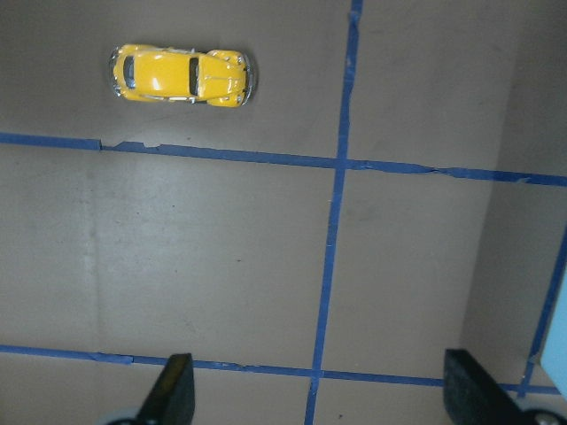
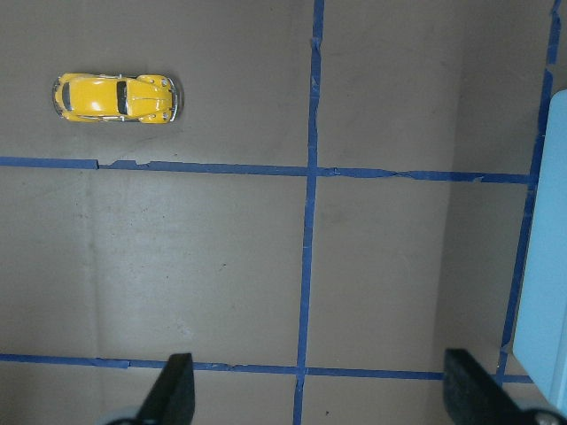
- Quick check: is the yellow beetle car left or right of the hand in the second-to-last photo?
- left
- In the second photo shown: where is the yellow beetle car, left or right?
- left
